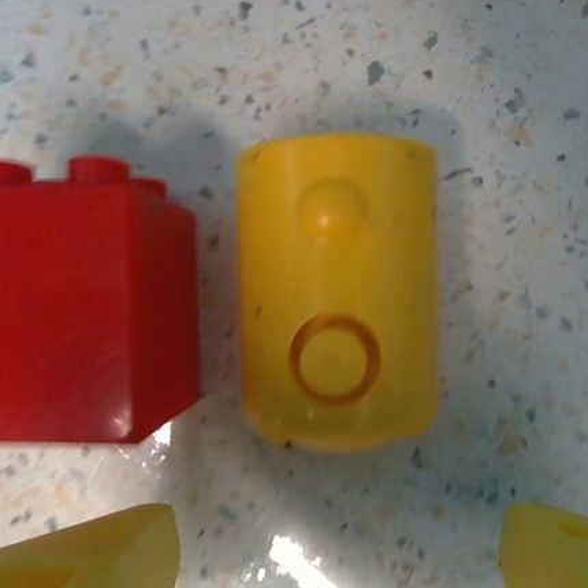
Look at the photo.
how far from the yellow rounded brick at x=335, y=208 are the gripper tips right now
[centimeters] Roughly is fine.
5cm.

